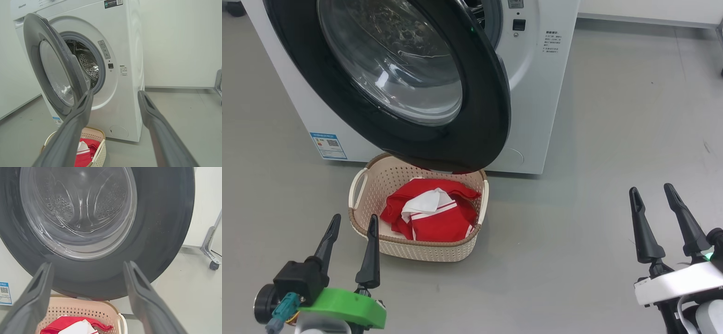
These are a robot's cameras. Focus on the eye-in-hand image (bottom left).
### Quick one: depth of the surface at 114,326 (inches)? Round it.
approximately 20 in

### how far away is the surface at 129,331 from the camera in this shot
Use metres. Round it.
approximately 0.67 m

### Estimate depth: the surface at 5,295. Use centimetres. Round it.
approximately 54 cm

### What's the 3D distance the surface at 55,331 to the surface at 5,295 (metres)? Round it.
approximately 0.21 m

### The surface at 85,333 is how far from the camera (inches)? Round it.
approximately 18 in

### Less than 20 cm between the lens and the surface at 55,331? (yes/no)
no

